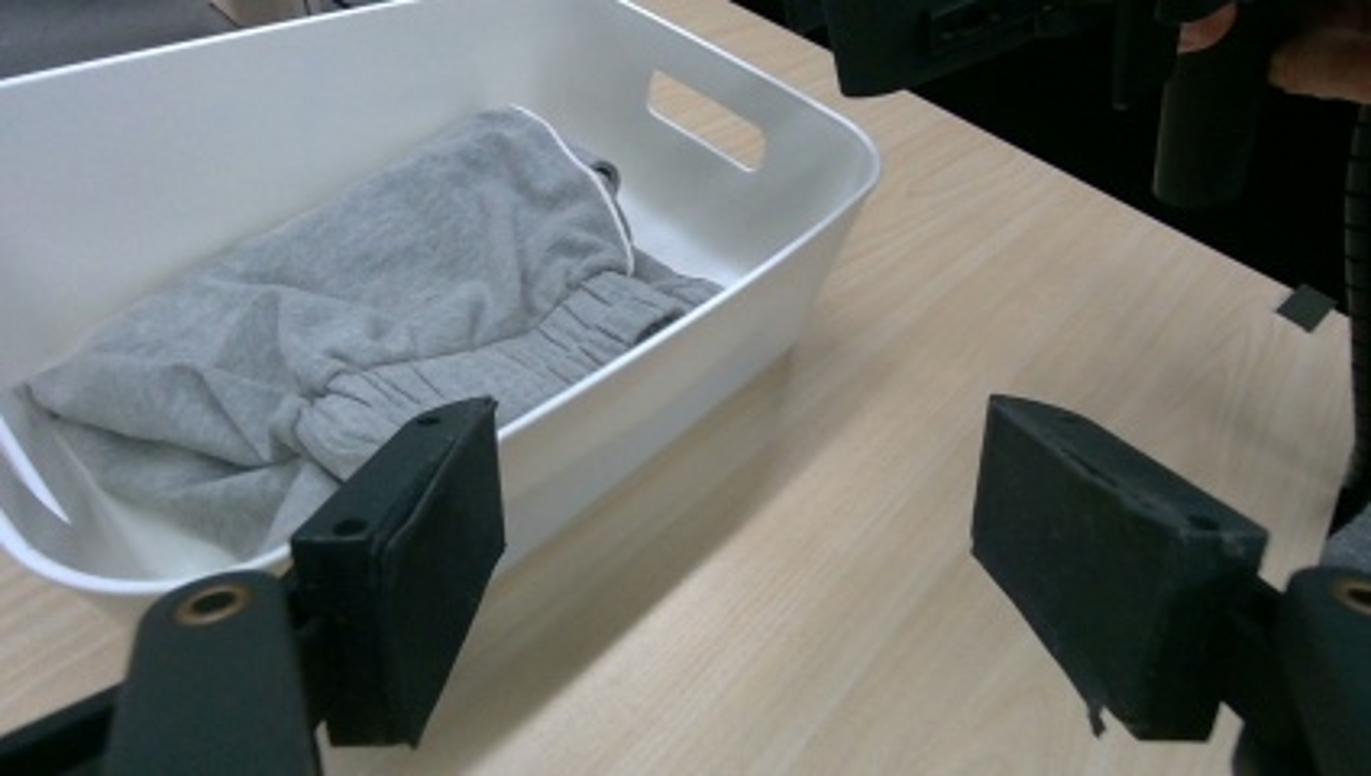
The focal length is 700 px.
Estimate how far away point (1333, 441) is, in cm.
33.4
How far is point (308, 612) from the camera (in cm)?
6.4
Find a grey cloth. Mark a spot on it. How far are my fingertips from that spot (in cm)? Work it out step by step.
Where the fingertips would meet: at (745, 435), depth ≈ 11.4 cm
Grey cloth: at (460, 282), depth ≈ 28.3 cm
Ahead = object depth - fingertip depth = 28.3 - 11.4 = 16.9 cm
Right of the fingertips ≈ -10.0 cm
Down from the fingertips ≈ -5.0 cm
Distance = √(ahead² + right² + down²) = √(16.9² + (-10.0)² + (-5.0)²) = 20.3 cm
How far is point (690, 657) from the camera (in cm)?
22.2
